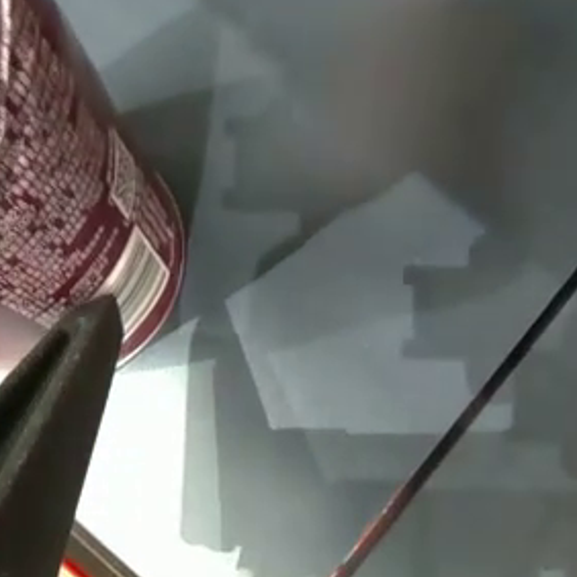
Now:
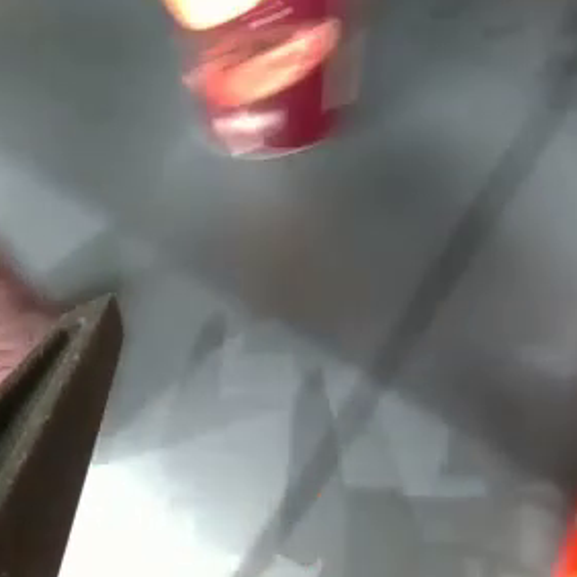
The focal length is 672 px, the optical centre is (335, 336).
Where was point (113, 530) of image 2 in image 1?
[169, 453]
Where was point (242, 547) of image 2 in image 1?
[345, 497]
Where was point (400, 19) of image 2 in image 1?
out of view
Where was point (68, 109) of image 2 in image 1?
out of view
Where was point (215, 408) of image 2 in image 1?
[321, 296]
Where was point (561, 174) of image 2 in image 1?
out of view
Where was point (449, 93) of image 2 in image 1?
out of view
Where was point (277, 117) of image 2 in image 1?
out of view
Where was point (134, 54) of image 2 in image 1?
out of view
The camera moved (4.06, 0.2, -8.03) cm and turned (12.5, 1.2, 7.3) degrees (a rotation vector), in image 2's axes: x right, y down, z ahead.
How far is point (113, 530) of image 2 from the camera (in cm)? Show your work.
Match in image 1: (169, 453)
Lens distortion: small
Without the rotation = (169, 453) rotated by (-12.5, -1.2, -7.3) degrees = (169, 637)
Parallax in y = 637 - 530 = 107 px
Pixels from centre = 637 - 336 = 301 px
Depth = (focal length * move down - pixels from centre * move ahead) / parallax = (672 * 0.2 - 301 * (-8.03)) / 107 = (134.4 - (-2417.03)) / 107 = 2551.43 / 107 = 23.8 cm
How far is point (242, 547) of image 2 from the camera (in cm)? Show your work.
Match in image 1: (345, 497)
Lens distortion: small
Without the rotation = (345, 497) rotated by (-12.5, -1.2, -7.3) degrees = (363, 661)
Parallax in x = 363 - 242 = 121 px
Pixels from centre = 363 - 335 = 28 px
Depth = (focal length * move right - pixels from centre * move ahead) / parallax = (672 * 4.06 - 28 * (-8.03)) / 121 = (2728.32 - (-224.84)) / 121 = 2953.16 / 121 = 24.4 cm
